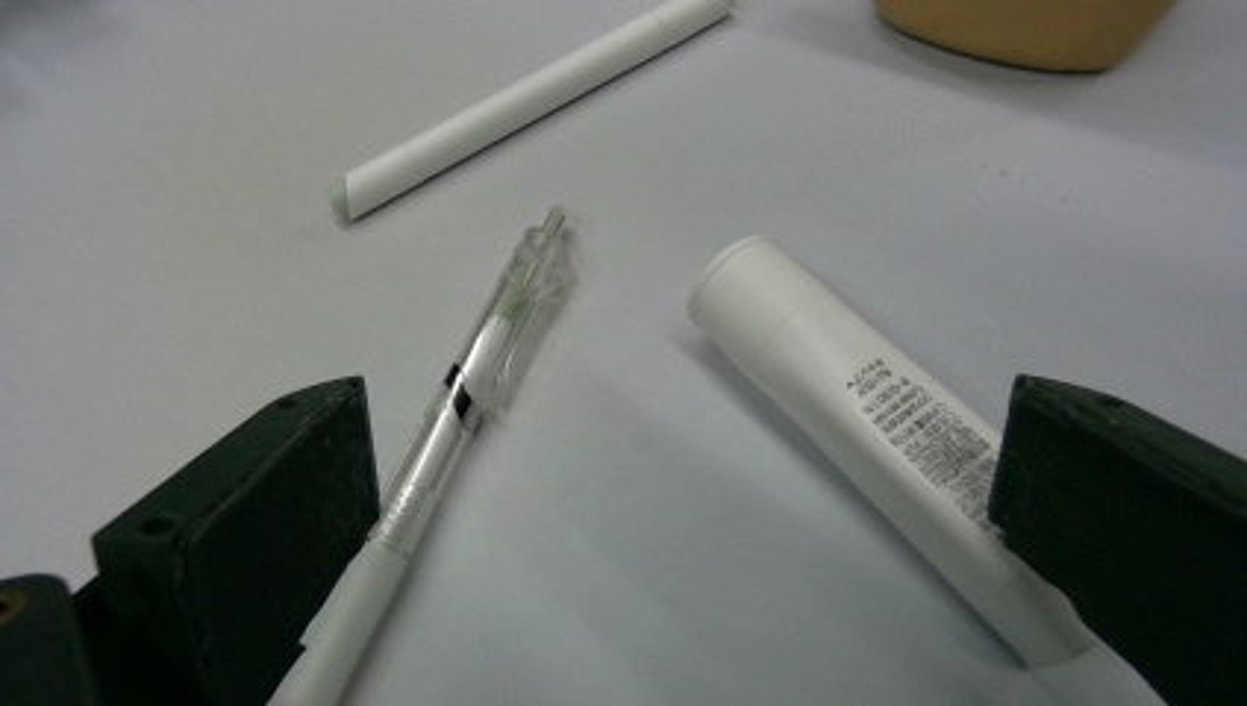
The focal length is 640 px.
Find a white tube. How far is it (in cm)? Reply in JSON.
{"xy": [901, 436], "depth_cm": 10.8}
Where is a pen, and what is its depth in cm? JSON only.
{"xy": [533, 280], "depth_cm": 17.0}
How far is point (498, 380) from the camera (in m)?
0.155
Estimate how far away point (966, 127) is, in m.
0.170
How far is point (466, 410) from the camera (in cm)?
15.2
